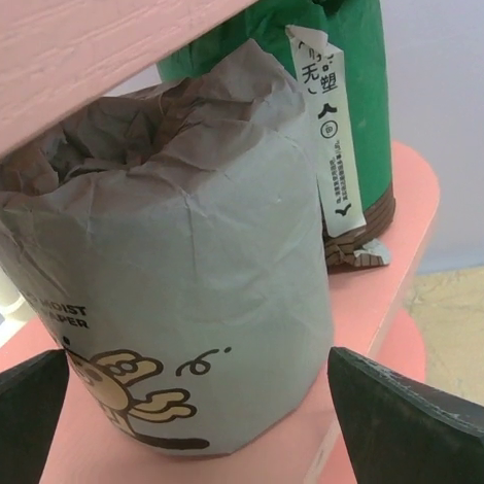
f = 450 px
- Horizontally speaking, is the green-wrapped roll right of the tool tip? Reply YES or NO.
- YES
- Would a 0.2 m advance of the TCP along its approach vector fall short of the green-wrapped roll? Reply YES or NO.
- NO
